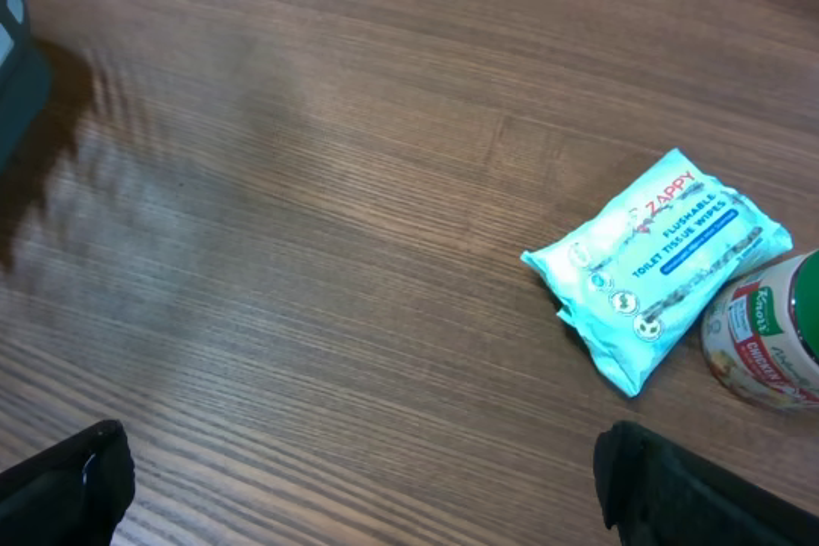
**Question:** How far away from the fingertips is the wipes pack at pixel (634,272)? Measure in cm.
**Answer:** 20.1

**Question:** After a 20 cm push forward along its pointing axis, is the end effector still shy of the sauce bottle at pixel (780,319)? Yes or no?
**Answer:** No

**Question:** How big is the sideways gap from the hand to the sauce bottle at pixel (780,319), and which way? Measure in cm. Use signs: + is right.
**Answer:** +17.3

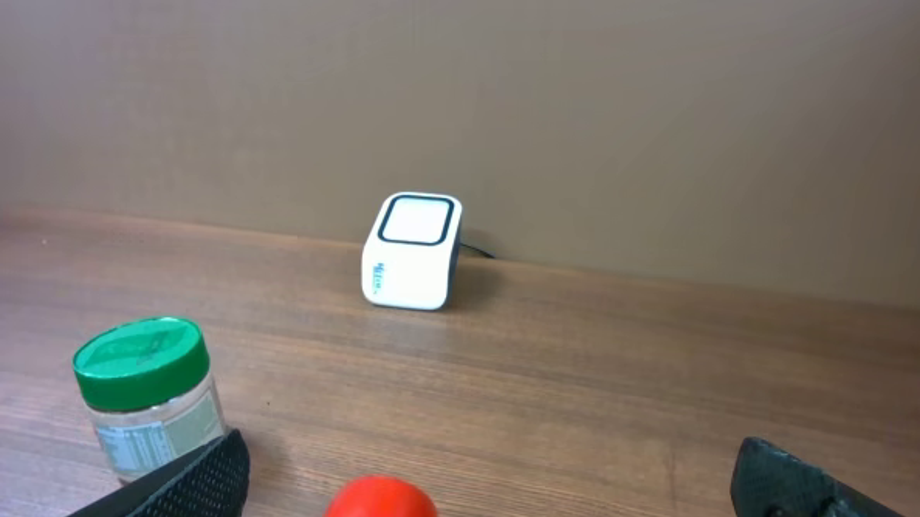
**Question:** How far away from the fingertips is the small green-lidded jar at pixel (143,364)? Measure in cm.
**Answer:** 26.1

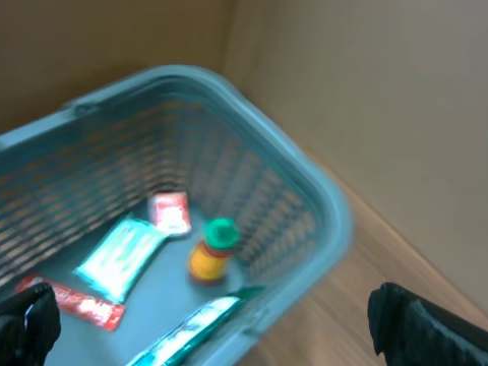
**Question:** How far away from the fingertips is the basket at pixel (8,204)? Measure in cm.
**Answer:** 36.2

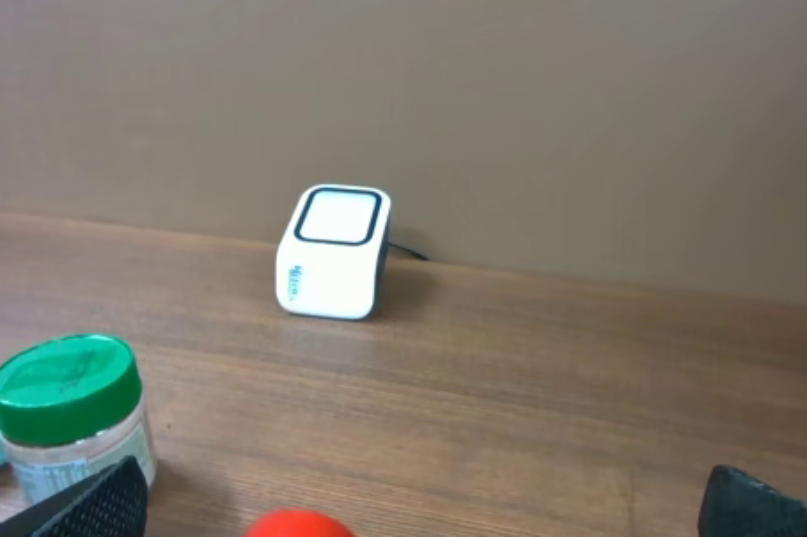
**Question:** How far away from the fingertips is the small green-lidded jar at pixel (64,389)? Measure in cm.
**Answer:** 25.0

